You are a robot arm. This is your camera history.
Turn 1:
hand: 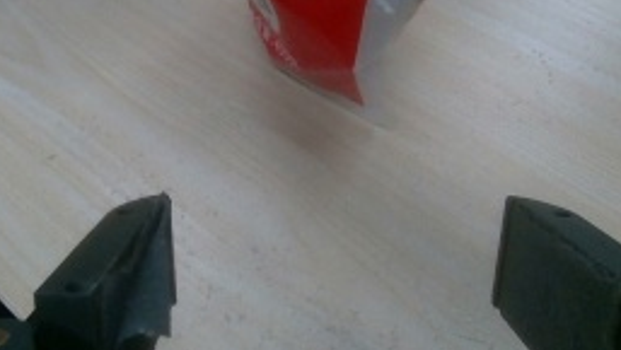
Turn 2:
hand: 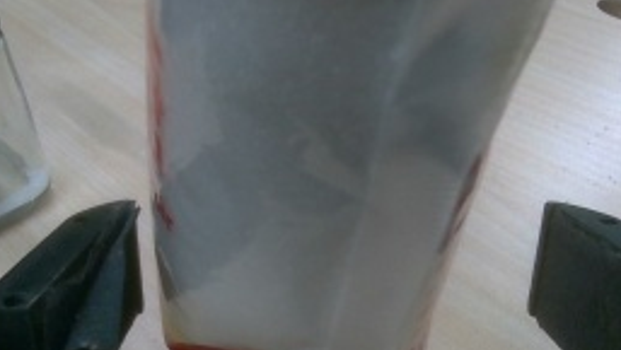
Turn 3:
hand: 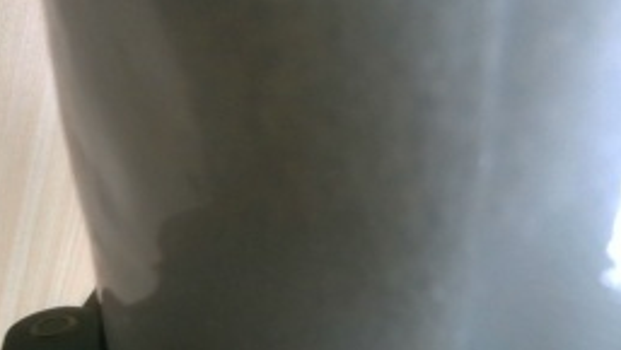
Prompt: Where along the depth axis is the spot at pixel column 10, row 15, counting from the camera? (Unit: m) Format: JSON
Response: {"estimate_m": 0.201}

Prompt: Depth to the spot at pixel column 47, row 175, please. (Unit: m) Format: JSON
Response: {"estimate_m": 0.244}

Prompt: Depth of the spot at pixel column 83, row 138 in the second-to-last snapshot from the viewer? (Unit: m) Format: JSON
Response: {"estimate_m": 0.236}

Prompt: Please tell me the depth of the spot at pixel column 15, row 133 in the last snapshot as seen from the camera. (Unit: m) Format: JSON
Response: {"estimate_m": 0.218}

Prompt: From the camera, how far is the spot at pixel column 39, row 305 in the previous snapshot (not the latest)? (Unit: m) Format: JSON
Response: {"estimate_m": 0.062}

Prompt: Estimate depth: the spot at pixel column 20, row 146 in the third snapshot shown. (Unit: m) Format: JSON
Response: {"estimate_m": 0.222}

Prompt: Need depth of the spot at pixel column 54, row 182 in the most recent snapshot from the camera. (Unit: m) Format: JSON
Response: {"estimate_m": 0.250}

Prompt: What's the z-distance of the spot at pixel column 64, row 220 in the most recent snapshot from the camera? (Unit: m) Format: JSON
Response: {"estimate_m": 0.264}

